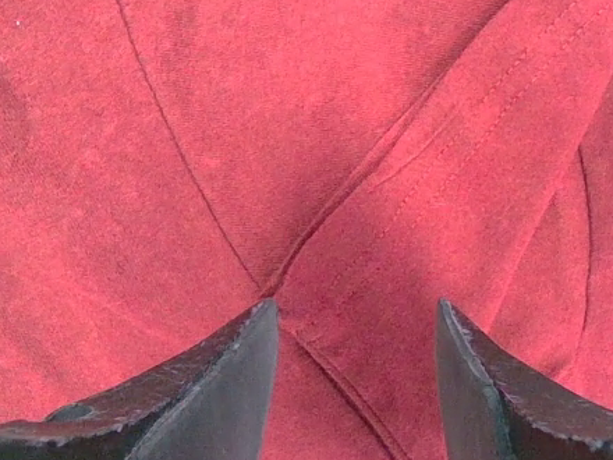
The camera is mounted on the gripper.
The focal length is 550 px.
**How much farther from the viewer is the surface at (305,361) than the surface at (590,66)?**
about 2.7 cm

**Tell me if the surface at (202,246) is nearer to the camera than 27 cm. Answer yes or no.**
yes

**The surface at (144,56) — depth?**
about 15.1 cm

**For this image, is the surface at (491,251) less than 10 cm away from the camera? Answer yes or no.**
no

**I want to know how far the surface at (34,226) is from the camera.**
about 16.1 cm

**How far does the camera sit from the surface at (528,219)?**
about 17.3 cm

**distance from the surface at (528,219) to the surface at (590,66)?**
about 5.0 cm

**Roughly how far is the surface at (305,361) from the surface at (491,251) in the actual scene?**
about 7.2 cm

